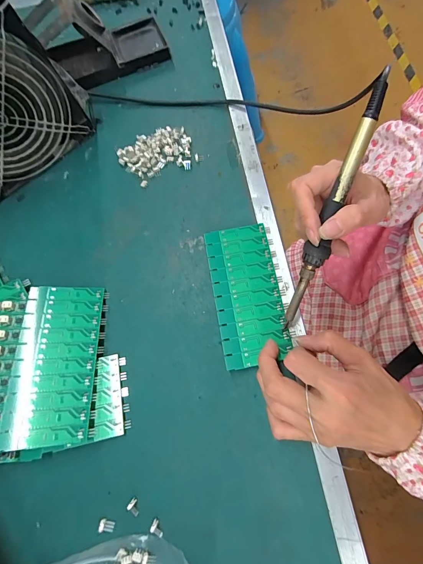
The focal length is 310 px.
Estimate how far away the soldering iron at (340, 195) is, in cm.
24.9
